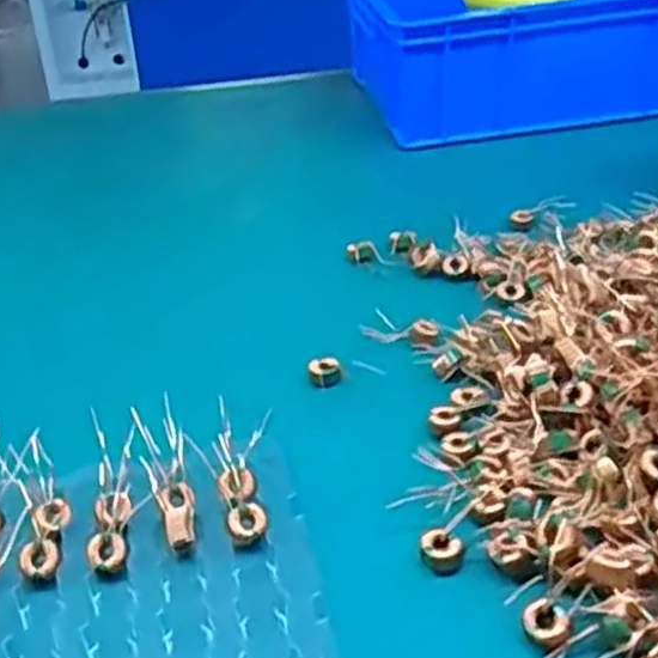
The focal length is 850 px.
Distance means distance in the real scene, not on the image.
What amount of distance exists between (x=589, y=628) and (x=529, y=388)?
0.150 metres

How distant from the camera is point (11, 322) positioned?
4.433 ft

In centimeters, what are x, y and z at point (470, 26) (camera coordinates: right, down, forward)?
(14.2, -30.4, 84.5)

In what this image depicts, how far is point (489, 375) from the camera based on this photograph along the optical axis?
56.3 cm

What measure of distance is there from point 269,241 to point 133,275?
0.228 meters

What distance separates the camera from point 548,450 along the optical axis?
1.654 feet

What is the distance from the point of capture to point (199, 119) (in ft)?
3.985

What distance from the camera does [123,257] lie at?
1325mm

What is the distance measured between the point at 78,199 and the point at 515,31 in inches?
27.71

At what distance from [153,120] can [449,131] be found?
46.2cm

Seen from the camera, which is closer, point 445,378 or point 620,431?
point 620,431

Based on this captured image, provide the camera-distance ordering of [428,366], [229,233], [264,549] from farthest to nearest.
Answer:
1. [229,233]
2. [428,366]
3. [264,549]

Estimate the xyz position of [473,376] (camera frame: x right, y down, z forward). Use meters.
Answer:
(0.092, 0.030, 0.565)

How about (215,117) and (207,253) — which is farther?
(207,253)

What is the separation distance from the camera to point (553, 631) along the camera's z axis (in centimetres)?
41.4

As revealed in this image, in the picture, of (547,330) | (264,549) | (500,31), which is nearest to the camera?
(264,549)

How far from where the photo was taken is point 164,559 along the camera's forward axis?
1.523 feet

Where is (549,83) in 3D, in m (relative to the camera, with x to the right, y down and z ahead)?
(0.237, -0.266, 0.922)

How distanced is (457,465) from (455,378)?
0.075 meters

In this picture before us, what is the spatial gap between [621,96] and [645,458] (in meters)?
0.592

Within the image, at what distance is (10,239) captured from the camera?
1.273 meters

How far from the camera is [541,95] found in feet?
3.055

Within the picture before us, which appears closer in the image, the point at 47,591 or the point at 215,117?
the point at 47,591
